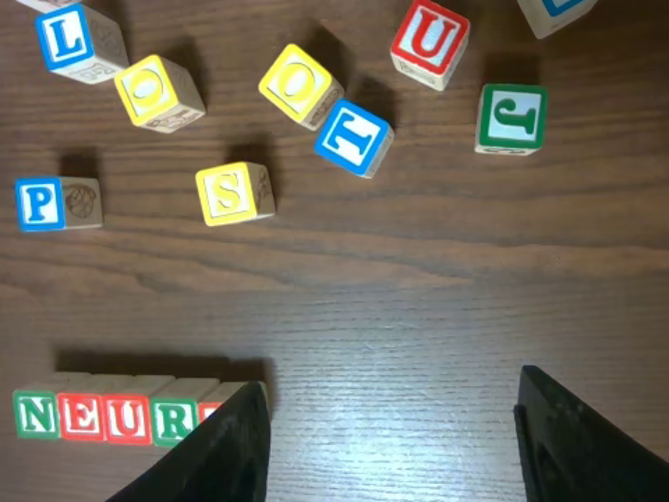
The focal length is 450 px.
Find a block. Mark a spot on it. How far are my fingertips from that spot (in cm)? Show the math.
Where the fingertips would meet: pixel (377, 415), depth ≈ 9.5 cm
Block: pixel (301, 88), depth ≈ 22.9 cm
Ahead = object depth - fingertip depth = 22.9 - 9.5 = 13.4 cm
Right of the fingertips ≈ -3.9 cm
Down from the fingertips ≈ -11.6 cm
Distance = sqrt(ahead^2 + right^2 + down^2) = sqrt(13.4^2 + (-3.9)^2 + (-11.6)^2) = 18.1 cm
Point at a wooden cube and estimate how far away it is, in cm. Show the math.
Position in the image: (155, 84)
Edges: (127, 111), (191, 78)
Span in pixels = sqrt((191 - 127)^2 + (111 - 78)^2) = 72 px
Real span ≈ 4.0 cm
Depth = focal length * real span / span in pixels = 450 * 4.0 / 72 = 25.0 cm
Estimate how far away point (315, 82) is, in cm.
22.8
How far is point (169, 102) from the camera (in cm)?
24.0
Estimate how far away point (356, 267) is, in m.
0.265
